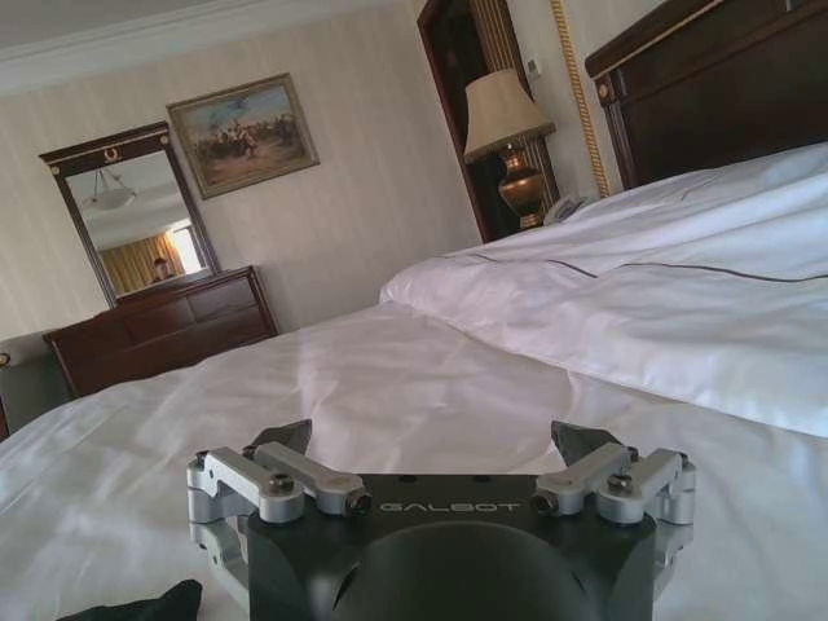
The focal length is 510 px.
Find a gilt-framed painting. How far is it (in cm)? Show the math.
Position in the image: (242, 135)
Endpoints: (185, 152), (302, 116)
Size in the image = √((302 - 185)² + (152 - 116)²) = 122 px
Real size ≈ 79.3 cm
Depth = focal length × real size / size in the image = 510 × 79.3 / 122 = 331.5 cm
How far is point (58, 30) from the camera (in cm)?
290.5
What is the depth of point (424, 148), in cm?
358.2
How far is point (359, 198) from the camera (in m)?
3.513
